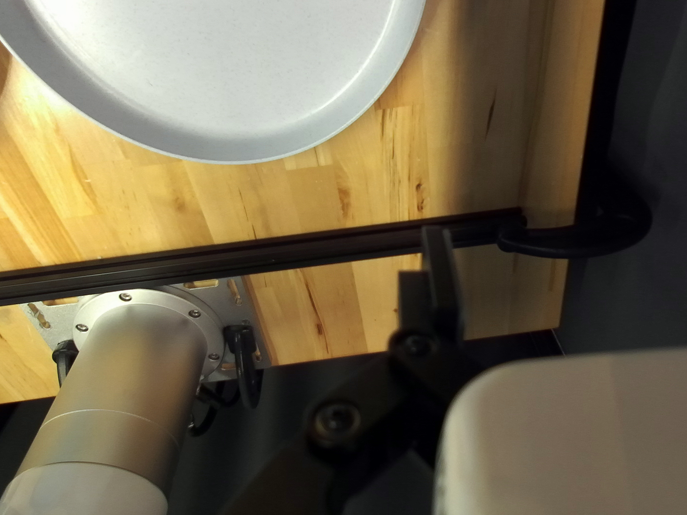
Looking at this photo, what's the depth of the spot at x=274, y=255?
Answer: 0.407 m.
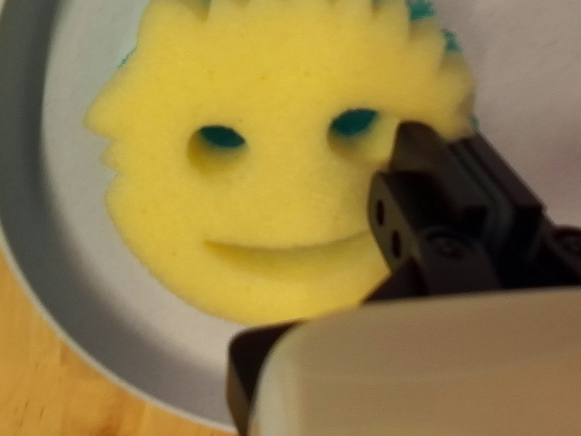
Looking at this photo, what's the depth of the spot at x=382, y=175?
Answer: 0.148 m.
